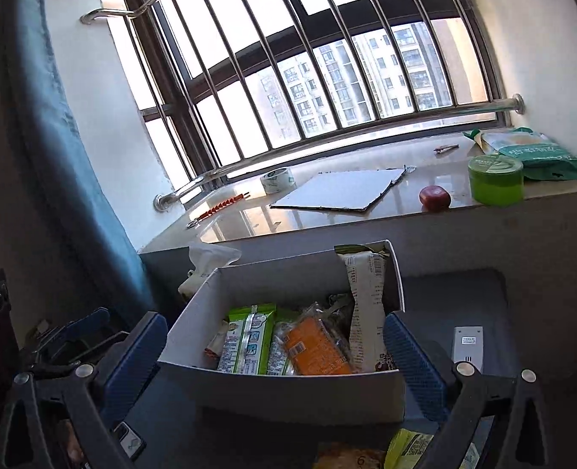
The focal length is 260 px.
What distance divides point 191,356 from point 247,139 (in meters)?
0.787

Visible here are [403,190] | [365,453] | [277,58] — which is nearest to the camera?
[365,453]

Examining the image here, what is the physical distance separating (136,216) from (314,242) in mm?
624

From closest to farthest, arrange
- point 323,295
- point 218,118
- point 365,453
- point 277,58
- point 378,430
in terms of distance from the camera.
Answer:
point 365,453, point 378,430, point 323,295, point 277,58, point 218,118

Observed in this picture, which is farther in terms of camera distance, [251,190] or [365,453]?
[251,190]

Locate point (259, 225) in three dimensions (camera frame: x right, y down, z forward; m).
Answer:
(-0.061, -0.019, 0.556)

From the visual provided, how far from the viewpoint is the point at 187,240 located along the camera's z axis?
652 millimetres

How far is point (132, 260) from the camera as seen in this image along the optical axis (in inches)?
25.13

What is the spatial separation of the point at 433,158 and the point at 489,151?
152mm

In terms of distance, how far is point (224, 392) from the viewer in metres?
0.251

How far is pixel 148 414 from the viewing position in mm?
312

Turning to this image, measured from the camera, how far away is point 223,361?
12.47 inches

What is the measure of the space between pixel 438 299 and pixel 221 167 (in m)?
0.889

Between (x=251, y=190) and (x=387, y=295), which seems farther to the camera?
(x=251, y=190)

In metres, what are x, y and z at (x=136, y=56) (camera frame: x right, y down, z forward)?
(-0.618, -0.754, 0.765)

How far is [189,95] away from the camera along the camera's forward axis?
34.83 inches

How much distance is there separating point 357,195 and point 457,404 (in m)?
0.478

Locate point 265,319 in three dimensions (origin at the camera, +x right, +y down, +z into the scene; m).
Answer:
(-0.032, 0.122, 0.362)

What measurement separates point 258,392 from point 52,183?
68.1cm

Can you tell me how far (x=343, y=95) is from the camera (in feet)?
2.351

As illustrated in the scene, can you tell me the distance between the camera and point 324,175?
27.96 inches

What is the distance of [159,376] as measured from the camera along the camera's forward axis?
0.391m

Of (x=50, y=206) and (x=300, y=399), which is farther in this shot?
(x=50, y=206)
